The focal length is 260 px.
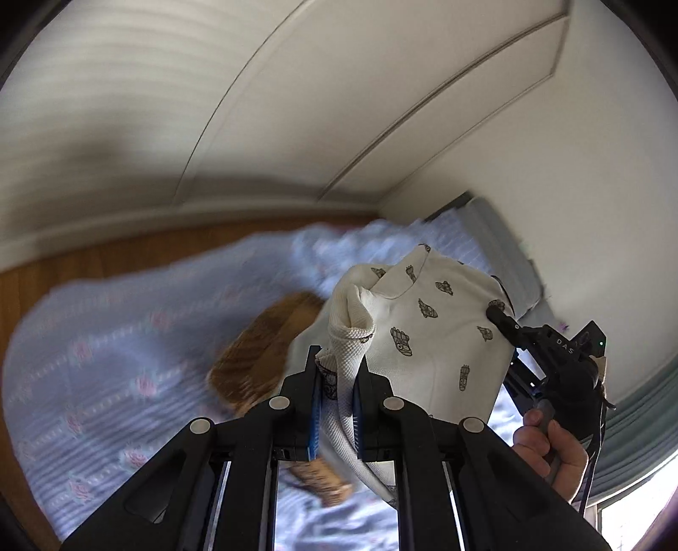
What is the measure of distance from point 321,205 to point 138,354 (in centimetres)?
149.3

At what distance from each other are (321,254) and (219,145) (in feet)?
1.826

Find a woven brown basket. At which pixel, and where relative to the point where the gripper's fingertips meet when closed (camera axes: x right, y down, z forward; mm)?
[254,356], offset (-71, 25, 85)

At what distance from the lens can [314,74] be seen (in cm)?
59.5

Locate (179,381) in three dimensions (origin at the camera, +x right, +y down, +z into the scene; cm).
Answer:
(-13.4, 8.0, 18.4)

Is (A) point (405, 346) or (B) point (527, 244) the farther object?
(B) point (527, 244)

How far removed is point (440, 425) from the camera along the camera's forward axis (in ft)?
0.219

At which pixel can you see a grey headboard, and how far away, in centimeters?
[500, 237], 154.0 centimeters

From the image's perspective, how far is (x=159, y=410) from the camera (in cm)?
15.9

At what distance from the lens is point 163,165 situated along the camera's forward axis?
551 millimetres

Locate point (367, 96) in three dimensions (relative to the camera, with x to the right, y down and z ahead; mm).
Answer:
(125, -757, 823)

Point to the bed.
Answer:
(106, 338)

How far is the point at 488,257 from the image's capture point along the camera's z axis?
60.21 inches

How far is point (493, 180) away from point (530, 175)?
34.1 cm

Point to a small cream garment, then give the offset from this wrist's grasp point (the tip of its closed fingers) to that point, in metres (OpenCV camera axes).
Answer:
(428, 338), offset (0.065, 0.001, 0.042)

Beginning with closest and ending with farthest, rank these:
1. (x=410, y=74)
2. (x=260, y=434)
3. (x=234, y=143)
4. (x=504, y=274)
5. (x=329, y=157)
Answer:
1. (x=260, y=434)
2. (x=234, y=143)
3. (x=410, y=74)
4. (x=329, y=157)
5. (x=504, y=274)

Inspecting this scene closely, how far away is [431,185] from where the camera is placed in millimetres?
1932

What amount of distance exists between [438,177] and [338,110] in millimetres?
1362

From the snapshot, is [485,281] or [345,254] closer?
[485,281]

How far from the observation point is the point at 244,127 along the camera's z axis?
653mm

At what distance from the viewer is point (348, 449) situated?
0.337 feet
